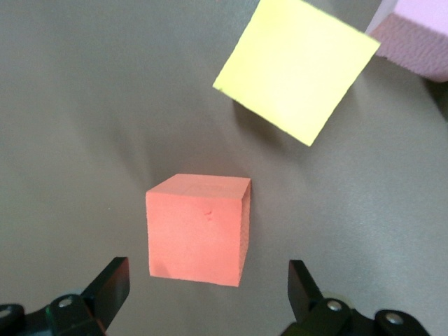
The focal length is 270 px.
If x-coordinates increased from the right edge toward the left edge, would the red block at pixel (197, 213) have a higher x-coordinate than the deep pink block at pixel (409, 28)?

yes

Sweeping the gripper from the image's right edge toward its left edge, which object does it meet first, the yellow block at pixel (296, 59) or the deep pink block at pixel (409, 28)?

the deep pink block

If the yellow block at pixel (296, 59) and the red block at pixel (197, 213) swapped places, which way would the yellow block at pixel (296, 59) have to move across the image, left or right?

left

